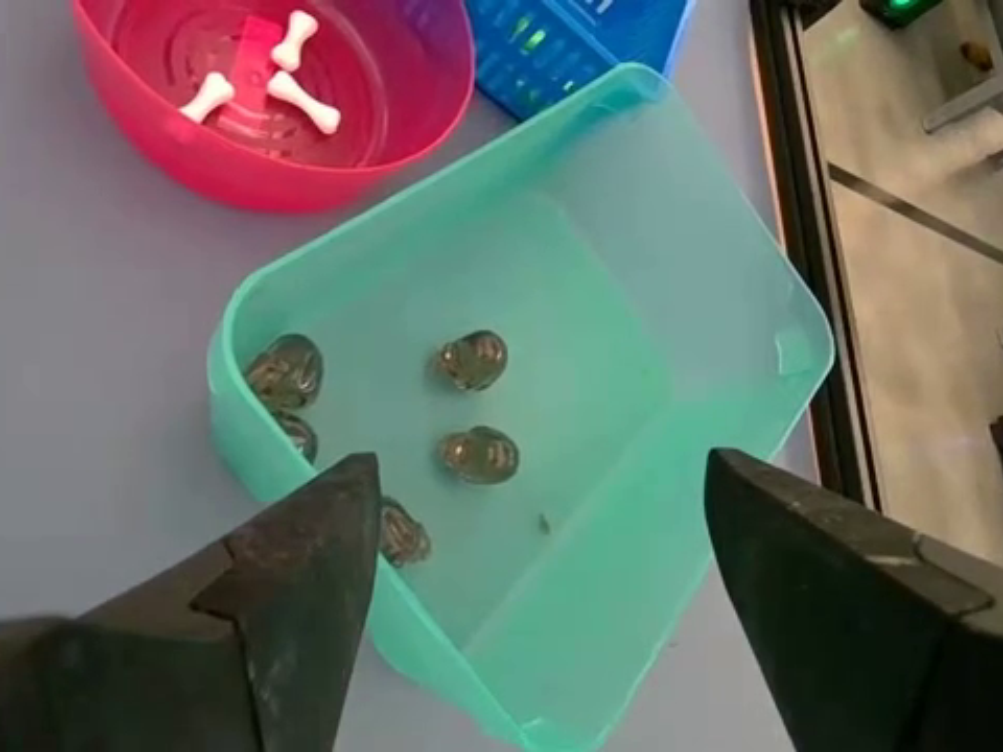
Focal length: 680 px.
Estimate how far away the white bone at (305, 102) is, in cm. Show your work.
True size: about 2.4 cm
Opposite edges: (272, 79), (337, 125)
Apparent size = sqrt((337 - 272)^2 + (125 - 79)^2) = 80 px
Depth = focal length * true size / apparent size = 680 * 2.4 / 80 = 20.4 cm
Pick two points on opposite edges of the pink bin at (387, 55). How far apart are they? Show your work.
True size: about 10.2 cm
Opposite edges: (105, 106), (464, 106)
Apparent size = 464 - 105 = 359 px
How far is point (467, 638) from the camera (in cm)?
21.0
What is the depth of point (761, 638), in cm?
8.9
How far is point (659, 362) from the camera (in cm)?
28.8
